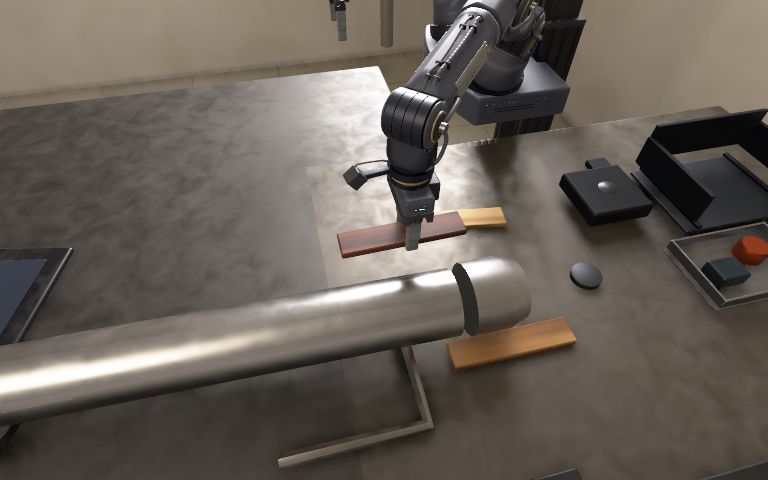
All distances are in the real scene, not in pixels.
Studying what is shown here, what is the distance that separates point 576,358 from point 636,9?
6.139ft

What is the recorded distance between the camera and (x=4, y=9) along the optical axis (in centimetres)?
241.3

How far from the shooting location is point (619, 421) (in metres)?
0.672

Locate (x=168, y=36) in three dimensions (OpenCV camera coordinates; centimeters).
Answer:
(-132.6, -125.2, 270.1)

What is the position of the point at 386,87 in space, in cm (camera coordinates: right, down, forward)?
(0.8, -45.8, 131.9)

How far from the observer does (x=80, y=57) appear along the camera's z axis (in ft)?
8.775

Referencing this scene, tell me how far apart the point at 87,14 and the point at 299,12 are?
120.4 cm

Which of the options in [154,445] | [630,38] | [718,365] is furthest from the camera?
[630,38]

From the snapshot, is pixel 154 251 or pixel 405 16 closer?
pixel 154 251

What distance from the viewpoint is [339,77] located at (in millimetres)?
1358

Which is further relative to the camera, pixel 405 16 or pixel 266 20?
pixel 405 16

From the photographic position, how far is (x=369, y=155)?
3.618 ft

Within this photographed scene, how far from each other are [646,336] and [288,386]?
62.0 cm

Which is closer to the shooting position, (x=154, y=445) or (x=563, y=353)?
(x=154, y=445)

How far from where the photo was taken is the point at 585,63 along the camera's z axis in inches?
91.27

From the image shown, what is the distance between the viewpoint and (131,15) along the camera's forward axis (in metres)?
2.573

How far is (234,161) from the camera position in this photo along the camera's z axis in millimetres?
1088

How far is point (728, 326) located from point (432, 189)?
0.596 metres

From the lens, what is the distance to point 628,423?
26.39 inches

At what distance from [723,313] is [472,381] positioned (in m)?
0.490

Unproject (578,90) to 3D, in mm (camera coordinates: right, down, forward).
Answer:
(1069, -822, 2413)

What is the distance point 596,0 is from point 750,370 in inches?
80.57

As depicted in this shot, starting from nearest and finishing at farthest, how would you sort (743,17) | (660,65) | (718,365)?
(718,365), (743,17), (660,65)
